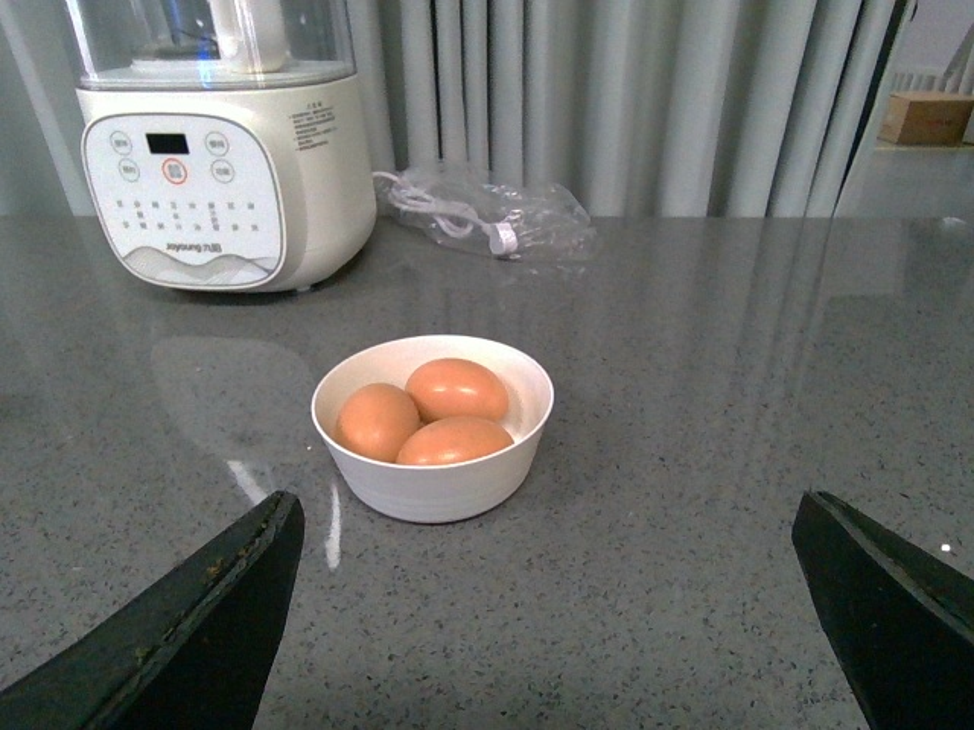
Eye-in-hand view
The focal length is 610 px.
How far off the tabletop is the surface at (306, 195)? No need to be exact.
around 9 centimeters
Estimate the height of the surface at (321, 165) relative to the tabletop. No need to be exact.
around 11 centimeters
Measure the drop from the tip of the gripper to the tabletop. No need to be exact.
around 14 centimeters
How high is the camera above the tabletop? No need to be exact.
around 21 centimeters
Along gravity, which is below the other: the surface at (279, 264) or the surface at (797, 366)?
the surface at (797, 366)
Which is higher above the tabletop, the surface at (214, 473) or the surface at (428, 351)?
the surface at (428, 351)
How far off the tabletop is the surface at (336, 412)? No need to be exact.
around 4 centimeters
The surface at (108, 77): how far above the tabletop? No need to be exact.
around 17 centimeters
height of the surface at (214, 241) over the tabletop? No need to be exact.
around 6 centimeters
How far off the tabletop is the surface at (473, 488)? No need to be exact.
around 3 centimeters
